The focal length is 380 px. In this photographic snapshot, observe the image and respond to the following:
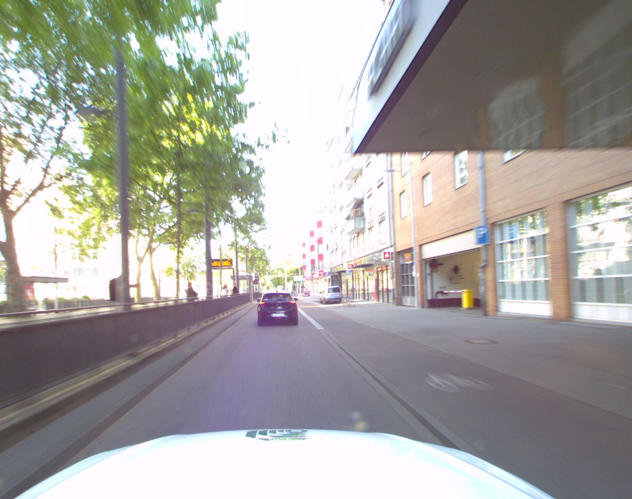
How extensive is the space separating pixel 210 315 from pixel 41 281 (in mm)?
16760

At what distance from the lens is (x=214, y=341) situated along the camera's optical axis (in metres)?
10.8

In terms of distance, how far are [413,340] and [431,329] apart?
242 cm

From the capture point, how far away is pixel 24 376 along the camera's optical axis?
3373 millimetres

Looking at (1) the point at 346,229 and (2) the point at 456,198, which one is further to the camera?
(1) the point at 346,229

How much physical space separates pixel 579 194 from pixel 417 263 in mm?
12506

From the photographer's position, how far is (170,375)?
6289 mm

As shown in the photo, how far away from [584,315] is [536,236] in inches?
127

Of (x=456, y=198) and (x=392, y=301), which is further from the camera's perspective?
(x=392, y=301)

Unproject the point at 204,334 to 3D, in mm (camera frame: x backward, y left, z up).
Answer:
(-11516, 3576, -2671)

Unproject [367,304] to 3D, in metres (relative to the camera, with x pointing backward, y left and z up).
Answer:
(-32.61, -4.20, -4.66)

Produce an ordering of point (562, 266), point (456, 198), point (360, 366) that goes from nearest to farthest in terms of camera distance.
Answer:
1. point (360, 366)
2. point (562, 266)
3. point (456, 198)

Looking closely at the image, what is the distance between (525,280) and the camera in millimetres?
15181

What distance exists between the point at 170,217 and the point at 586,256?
1438 inches

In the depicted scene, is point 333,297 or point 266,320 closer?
point 266,320

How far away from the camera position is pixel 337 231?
5183cm

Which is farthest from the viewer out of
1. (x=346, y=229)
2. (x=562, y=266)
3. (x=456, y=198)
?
(x=346, y=229)

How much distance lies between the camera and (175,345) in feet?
27.5

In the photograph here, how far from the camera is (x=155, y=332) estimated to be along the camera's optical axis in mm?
7413

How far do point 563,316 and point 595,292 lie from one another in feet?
3.56

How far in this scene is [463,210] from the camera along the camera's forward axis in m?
19.2

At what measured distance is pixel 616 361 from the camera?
690cm

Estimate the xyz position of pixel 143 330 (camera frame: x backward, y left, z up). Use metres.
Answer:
(-6.79, 3.32, -1.53)
